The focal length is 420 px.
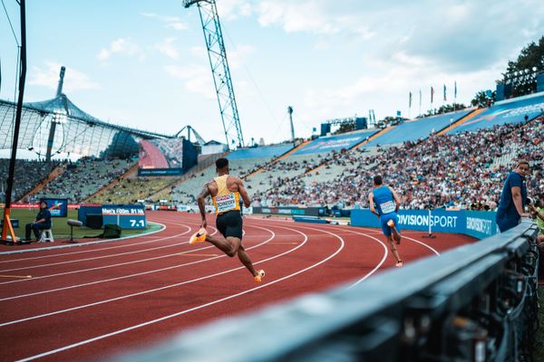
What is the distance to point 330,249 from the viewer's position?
13.7m

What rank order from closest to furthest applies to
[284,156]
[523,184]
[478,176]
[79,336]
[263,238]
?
[79,336] → [523,184] → [263,238] → [478,176] → [284,156]

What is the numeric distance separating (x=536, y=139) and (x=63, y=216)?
3666cm

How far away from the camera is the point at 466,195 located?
26719 mm

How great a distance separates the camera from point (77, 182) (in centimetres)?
7125

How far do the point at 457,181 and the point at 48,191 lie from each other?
212ft

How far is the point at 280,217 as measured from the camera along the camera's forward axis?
1474 inches

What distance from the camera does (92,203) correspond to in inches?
2408

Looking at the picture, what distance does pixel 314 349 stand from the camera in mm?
825

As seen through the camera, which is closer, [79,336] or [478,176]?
[79,336]

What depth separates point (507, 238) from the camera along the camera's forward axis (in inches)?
109

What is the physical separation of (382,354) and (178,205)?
5299 centimetres

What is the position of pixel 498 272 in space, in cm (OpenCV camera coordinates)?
(114, 46, 211)

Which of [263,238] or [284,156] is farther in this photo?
[284,156]

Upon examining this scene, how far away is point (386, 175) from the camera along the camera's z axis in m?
37.1

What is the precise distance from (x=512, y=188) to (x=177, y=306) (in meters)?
5.19

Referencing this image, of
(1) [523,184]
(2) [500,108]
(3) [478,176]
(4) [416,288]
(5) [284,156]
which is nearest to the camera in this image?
(4) [416,288]

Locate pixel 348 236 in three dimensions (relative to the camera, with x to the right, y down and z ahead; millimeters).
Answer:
(3371, 2454, 18453)

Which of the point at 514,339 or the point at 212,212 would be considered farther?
the point at 212,212

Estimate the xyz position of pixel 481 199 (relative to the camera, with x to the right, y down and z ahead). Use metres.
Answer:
(12.31, 1.09, 24.59)

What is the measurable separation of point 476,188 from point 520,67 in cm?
4621

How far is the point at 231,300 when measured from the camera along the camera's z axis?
22.0 feet

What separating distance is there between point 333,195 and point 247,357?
128 ft
